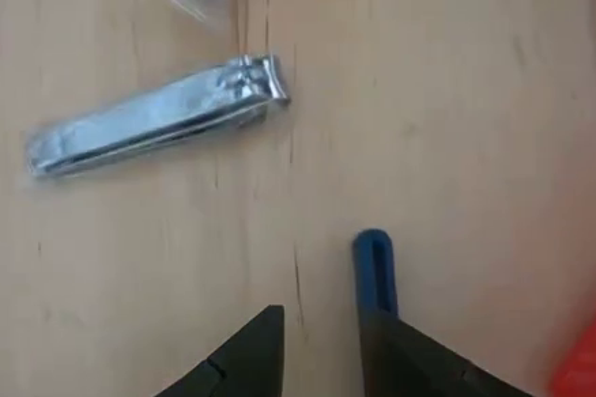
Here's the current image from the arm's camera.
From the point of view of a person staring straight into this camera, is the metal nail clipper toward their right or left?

right

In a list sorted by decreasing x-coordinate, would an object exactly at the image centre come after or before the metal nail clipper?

before

